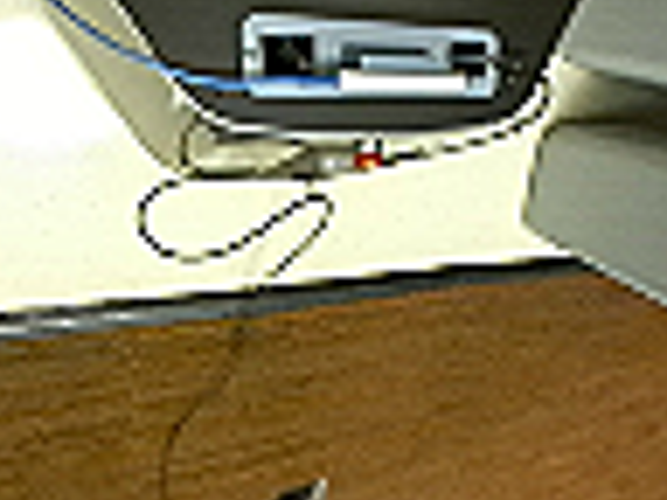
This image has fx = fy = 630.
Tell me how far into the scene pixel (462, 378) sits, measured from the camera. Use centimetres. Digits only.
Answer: 115.2
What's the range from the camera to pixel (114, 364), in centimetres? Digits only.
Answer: 87.4
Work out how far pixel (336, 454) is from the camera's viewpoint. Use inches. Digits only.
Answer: 42.5
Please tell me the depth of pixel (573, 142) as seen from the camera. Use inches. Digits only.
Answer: 39.0
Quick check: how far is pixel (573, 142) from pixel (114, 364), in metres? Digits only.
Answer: 0.761
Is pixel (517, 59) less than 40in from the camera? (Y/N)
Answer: Y
